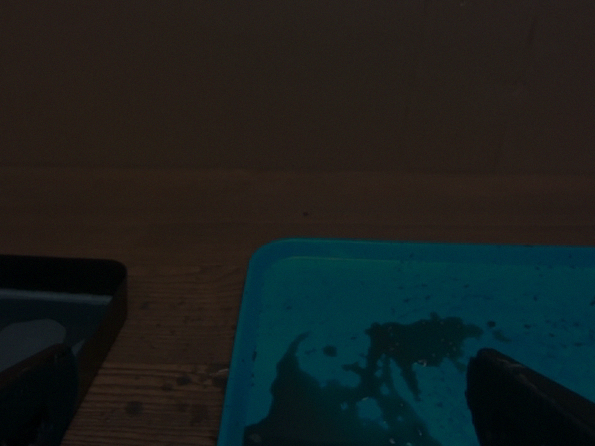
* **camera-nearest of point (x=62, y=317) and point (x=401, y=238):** point (x=62, y=317)
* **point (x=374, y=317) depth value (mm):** 341
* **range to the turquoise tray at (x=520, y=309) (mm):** 357
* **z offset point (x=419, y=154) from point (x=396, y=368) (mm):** 320
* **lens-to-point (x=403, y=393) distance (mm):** 278
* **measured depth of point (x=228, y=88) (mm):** 567
